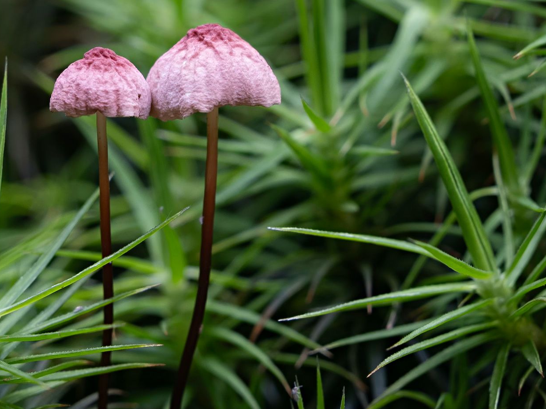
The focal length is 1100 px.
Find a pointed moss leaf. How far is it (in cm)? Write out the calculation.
Position in the image: (454, 187)
Opposite edges: (405, 78), (491, 270)
Apparent span = sqrt((491 - 405)^2 + (270 - 78)^2) = 210 px
Physical span ≈ 1.6 cm
Distance = focal length * physical span / apparent span = 1100 * 1.6 / 210 = 8.4 cm
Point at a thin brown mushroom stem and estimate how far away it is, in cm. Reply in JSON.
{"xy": [106, 321], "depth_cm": 8.8}
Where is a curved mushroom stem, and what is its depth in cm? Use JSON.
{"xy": [188, 336], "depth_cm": 8.7}
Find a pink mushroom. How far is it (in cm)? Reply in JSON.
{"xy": [186, 94], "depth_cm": 7.9}
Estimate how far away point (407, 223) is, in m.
0.103
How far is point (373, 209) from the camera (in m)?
0.100
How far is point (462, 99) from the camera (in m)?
0.103
